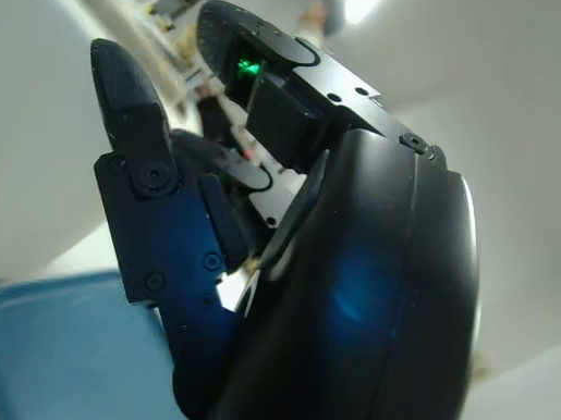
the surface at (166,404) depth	29.1 centimeters
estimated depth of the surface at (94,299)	28.3 centimeters
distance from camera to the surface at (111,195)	7.4 centimeters
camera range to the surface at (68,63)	15.6 centimeters
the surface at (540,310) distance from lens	343.8 centimeters
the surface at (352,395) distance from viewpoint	5.2 centimeters
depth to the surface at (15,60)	14.9 centimeters
